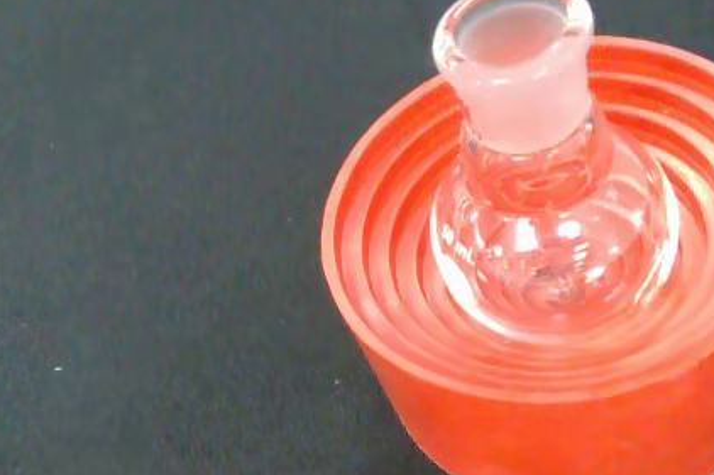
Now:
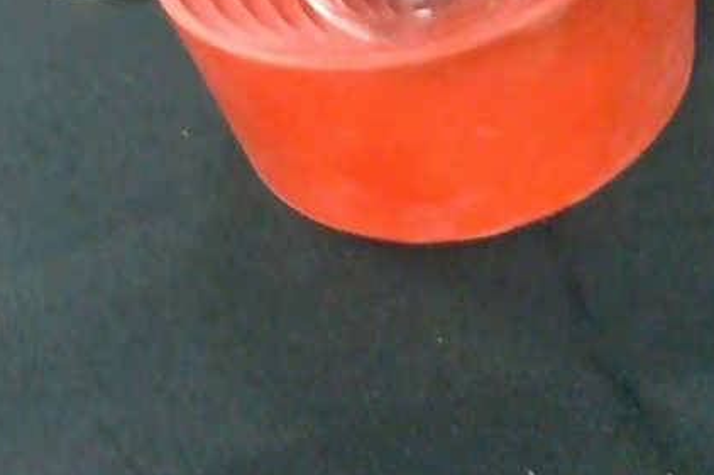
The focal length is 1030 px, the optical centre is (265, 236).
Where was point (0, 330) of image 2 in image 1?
out of view
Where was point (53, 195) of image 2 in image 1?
[220, 433]
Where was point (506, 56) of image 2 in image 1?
[647, 401]
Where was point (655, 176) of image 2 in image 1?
out of view
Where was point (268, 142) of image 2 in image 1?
[426, 427]
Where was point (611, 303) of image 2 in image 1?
out of view
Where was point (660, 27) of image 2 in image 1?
out of view
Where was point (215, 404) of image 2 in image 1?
out of view
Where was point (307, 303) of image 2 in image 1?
out of view
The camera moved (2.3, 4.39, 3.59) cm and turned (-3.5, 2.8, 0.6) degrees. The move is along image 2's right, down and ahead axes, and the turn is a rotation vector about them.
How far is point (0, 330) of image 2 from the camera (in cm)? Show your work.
Same point in image 1: out of view, so can't triangulate
Depth: about 21.5 cm
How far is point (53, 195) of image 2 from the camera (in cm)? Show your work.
Same point in image 1: (220, 433)
Lens distortion: small
Without the rotation = (220, 433) rotated by (3.5, -2.8, -0.6) degrees = (172, 370)
Parallax in y = 370 - 195 = 175 px
Pixels from centre = 370 - 236 = 134 px
Depth = (focal length * move down - pixels from centre * move ahead) / parallax = (1030 * 4.39 - 134 * 3.59) / 175 = (4521.7 - 481.06) / 175 = 4040.64 / 175 = 23.1 cm
